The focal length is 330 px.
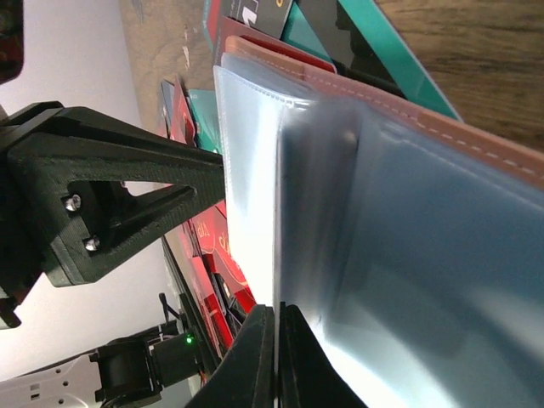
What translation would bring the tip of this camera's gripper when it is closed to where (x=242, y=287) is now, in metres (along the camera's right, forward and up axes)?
(-0.018, 0.107, -0.017)

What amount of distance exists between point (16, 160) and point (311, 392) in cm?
12.5

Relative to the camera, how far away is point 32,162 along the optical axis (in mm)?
118

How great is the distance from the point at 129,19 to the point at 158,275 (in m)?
0.55

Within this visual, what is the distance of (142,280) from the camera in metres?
0.77

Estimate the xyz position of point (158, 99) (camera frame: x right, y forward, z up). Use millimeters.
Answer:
(-120, 355, 112)

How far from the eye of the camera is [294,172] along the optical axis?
8.8cm

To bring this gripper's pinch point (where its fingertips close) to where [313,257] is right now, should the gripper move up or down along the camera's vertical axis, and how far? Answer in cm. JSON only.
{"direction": "up", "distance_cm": 1.8}

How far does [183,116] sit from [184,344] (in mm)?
353

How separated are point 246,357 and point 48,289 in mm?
771

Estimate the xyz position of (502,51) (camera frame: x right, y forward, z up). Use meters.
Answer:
(0.040, 0.056, 0.026)

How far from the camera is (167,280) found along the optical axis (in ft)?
2.58

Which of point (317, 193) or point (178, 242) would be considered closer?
point (317, 193)

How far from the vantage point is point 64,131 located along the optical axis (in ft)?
0.48

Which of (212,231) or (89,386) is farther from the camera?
(89,386)

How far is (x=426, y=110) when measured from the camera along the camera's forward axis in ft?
0.23

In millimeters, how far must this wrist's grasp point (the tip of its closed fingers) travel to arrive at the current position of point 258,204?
41

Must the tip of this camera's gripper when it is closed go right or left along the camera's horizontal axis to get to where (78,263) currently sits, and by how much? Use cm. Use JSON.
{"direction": "left", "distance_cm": 8.6}

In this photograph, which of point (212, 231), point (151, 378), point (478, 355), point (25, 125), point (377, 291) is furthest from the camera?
point (151, 378)

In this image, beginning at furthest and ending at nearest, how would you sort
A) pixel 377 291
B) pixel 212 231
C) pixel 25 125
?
pixel 212 231 → pixel 25 125 → pixel 377 291

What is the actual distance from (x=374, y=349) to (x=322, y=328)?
2.3 cm

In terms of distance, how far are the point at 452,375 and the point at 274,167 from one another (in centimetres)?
6.7

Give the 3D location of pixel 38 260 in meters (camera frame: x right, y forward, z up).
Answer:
(-0.100, 0.141, -0.024)

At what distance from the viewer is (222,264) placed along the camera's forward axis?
22.9 centimetres

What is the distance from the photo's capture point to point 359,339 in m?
0.10

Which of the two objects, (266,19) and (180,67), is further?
(180,67)

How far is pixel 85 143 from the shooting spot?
0.429ft
